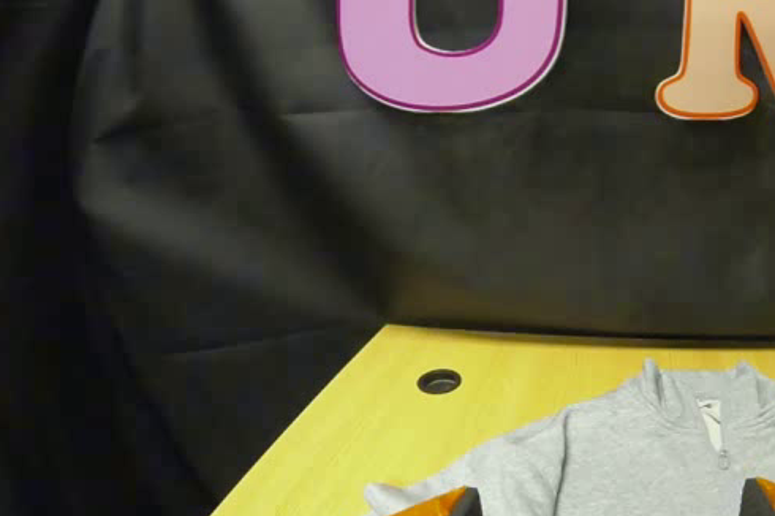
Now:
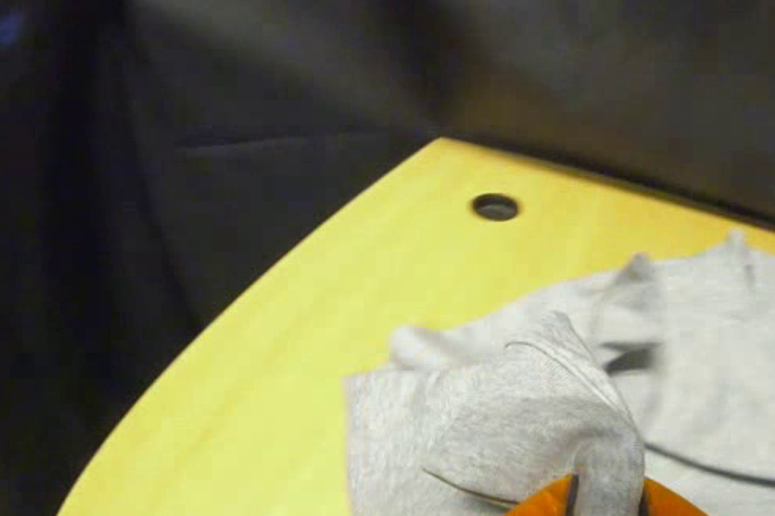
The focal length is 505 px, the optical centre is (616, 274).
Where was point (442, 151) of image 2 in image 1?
[389, 338]
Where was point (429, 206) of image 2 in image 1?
[383, 390]
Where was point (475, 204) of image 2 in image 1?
[422, 382]
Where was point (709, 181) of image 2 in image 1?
[620, 317]
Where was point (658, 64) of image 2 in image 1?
[542, 227]
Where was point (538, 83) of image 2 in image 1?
[450, 263]
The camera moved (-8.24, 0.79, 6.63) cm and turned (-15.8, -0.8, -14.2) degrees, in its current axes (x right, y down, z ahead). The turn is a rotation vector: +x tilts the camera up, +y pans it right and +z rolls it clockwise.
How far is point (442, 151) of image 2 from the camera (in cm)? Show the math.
Match in image 1: (389, 338)
Lens distortion: too large to triangulate
Estimated depth ~ 55.2 cm
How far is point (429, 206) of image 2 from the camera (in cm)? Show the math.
Match in image 1: (383, 390)
Lens distortion: too large to triangulate
Estimated depth ~ 45.8 cm
